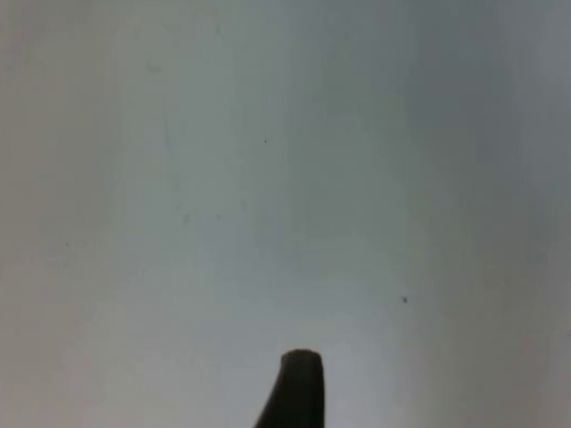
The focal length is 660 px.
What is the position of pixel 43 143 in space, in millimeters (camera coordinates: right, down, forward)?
(-123, -36, 340)

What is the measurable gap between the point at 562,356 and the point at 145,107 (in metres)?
0.229

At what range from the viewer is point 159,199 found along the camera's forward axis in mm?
330

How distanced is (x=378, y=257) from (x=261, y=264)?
5.6 centimetres

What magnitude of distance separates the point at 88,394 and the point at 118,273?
0.199ft

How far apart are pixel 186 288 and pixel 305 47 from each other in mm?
132

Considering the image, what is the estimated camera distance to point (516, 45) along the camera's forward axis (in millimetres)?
313

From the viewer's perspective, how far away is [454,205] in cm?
31.1

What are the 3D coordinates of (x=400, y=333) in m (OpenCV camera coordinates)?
(0.053, 0.056, 0.310)

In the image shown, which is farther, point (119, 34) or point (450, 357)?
point (119, 34)

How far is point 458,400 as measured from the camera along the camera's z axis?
30.5cm

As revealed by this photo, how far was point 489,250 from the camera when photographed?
30.8 cm

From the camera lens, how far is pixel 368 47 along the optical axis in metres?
0.322

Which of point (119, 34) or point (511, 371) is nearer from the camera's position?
point (511, 371)

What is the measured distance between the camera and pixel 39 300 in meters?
0.334

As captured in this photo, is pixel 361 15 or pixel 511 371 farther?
pixel 361 15

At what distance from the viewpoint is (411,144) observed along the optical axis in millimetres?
316

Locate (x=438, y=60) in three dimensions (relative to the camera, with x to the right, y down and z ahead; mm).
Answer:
(72, -73, 317)

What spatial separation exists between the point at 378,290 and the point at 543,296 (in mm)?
73

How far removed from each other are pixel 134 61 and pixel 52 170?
0.227 ft

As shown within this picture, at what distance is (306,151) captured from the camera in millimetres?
322
